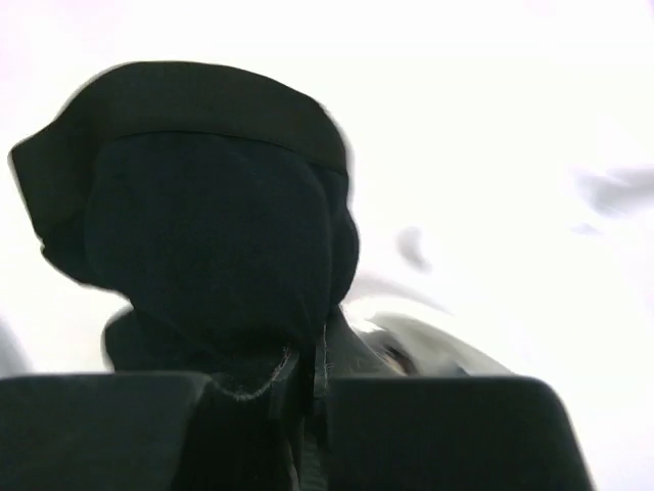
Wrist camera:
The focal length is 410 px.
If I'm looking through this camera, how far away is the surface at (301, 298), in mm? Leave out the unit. 114
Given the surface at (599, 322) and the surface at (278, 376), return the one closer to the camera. surface at (278, 376)
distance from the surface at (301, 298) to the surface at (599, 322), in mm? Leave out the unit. 414
